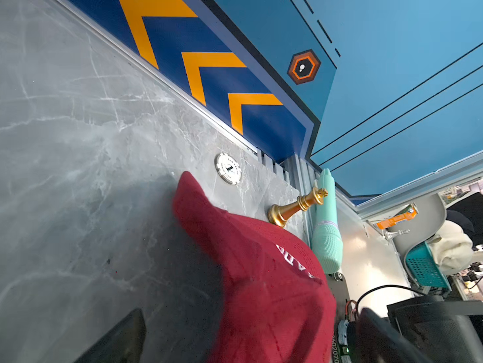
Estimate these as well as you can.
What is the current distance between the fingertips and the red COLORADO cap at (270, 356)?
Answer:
~1.8 centimeters
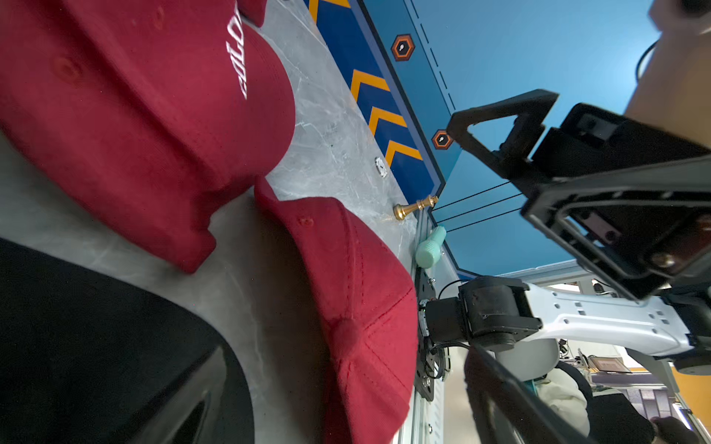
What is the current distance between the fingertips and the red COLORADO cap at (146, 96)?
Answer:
~11.7 centimeters
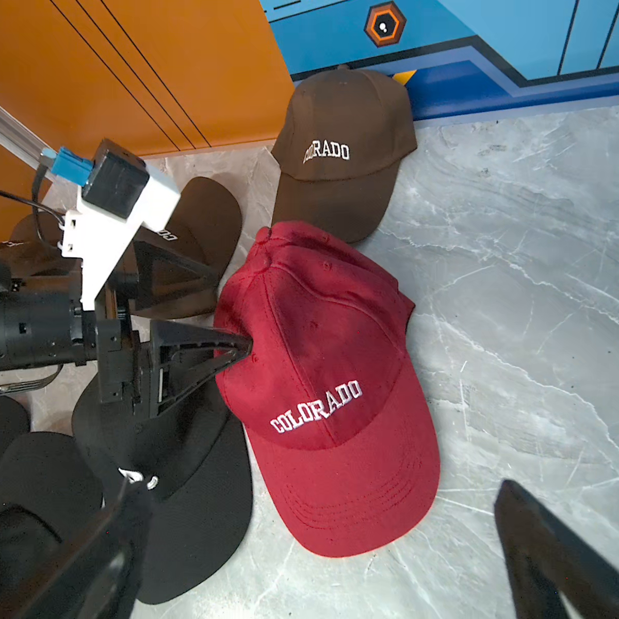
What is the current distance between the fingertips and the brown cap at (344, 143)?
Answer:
~38.3 centimeters
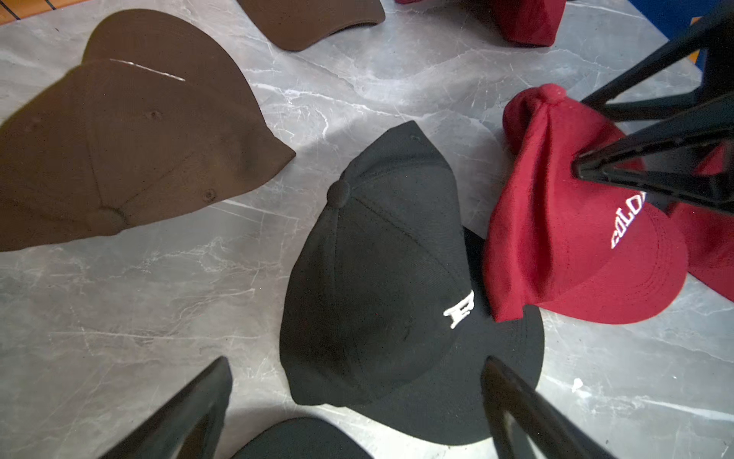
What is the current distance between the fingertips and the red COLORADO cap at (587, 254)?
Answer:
~20.1 centimeters
